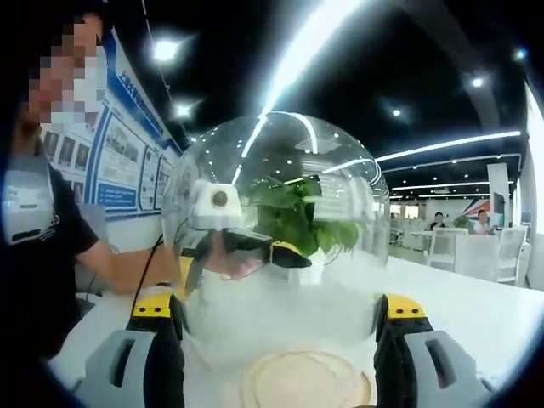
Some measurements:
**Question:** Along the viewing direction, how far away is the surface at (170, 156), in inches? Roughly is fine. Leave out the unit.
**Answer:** 144

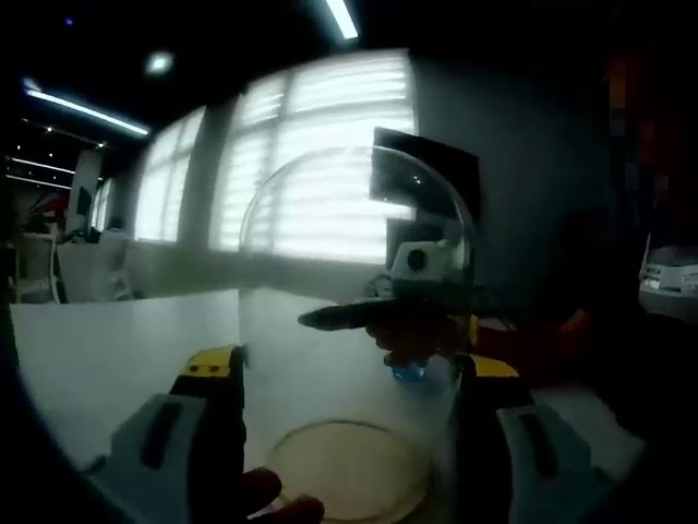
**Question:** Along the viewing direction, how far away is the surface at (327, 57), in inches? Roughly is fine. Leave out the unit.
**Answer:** 67

